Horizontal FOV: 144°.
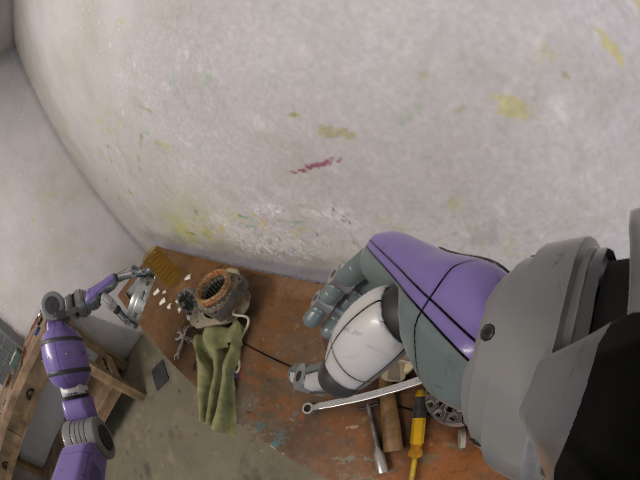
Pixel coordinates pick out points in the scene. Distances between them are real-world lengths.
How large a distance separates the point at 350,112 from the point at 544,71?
0.22m

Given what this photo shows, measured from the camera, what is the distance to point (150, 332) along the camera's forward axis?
2.165 feet

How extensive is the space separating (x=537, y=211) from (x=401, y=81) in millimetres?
228

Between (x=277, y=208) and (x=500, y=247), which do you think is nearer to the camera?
(x=500, y=247)

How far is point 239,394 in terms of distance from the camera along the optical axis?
0.42 m

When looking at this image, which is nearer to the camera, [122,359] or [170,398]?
[170,398]

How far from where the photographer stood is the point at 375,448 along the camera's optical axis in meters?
0.27

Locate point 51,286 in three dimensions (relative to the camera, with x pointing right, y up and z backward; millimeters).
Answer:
(-1906, -330, -1061)

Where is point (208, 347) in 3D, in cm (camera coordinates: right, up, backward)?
(-24.3, -23.5, -48.6)

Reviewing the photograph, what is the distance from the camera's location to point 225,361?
0.45 m

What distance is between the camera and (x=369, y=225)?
0.41m

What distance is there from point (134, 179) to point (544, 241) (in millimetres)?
1139

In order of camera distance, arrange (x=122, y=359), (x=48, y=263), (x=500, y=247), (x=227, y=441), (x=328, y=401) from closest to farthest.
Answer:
1. (x=500, y=247)
2. (x=328, y=401)
3. (x=227, y=441)
4. (x=48, y=263)
5. (x=122, y=359)

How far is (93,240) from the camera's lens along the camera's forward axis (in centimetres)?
136.0

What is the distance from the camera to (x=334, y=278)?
0.556 ft

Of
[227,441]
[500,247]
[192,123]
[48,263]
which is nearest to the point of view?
[500,247]

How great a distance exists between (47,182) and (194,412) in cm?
180.0

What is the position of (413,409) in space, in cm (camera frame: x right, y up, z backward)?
(13.4, -24.2, -29.1)

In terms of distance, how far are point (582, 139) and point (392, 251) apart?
269mm

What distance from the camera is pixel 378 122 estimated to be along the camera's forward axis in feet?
0.88

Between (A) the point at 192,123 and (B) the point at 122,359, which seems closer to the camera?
(A) the point at 192,123

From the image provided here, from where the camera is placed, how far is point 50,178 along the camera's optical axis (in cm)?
101.8

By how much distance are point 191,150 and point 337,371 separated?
525 millimetres
